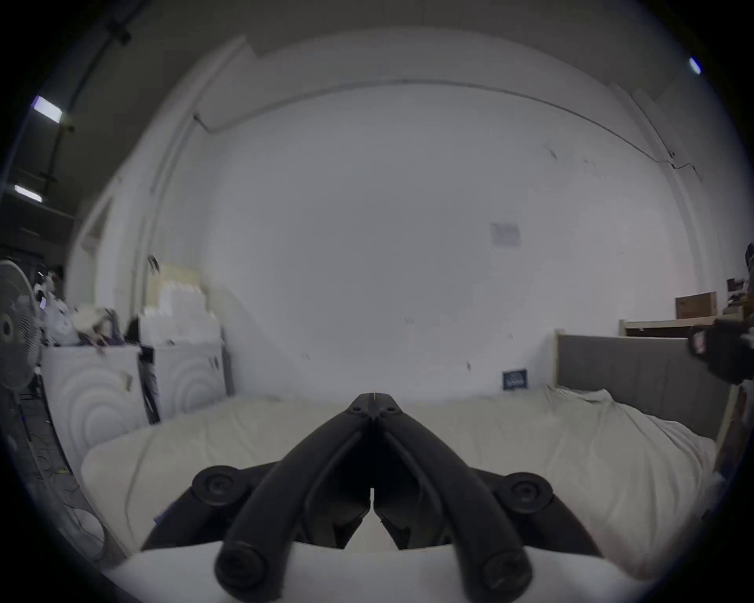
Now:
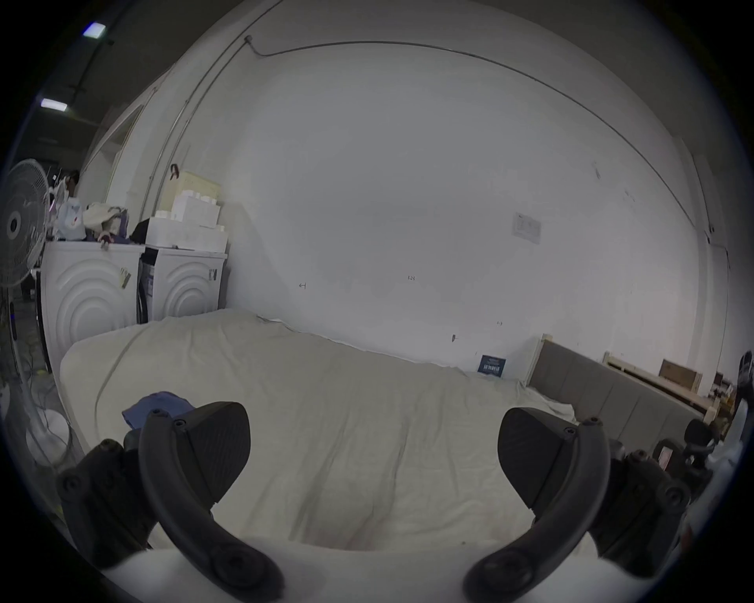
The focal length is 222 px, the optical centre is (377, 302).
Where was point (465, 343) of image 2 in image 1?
[480, 367]
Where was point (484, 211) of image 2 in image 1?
[460, 233]
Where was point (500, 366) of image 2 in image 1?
[523, 377]
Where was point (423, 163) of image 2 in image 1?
[389, 204]
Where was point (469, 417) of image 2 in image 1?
[507, 442]
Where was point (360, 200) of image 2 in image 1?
[339, 258]
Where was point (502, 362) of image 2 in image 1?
[523, 372]
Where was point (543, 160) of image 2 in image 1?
[500, 162]
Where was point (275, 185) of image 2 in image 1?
[254, 262]
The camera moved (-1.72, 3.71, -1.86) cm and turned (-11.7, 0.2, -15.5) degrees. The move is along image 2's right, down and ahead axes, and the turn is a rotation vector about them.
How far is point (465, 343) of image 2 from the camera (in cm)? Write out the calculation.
Match in image 1: (480, 367)
Lens distortion: too large to triangulate
Depth ≈ 127.1 cm
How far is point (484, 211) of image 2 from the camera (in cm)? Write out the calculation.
Match in image 1: (460, 233)
Lens distortion: too large to triangulate
Depth ≈ 119.1 cm
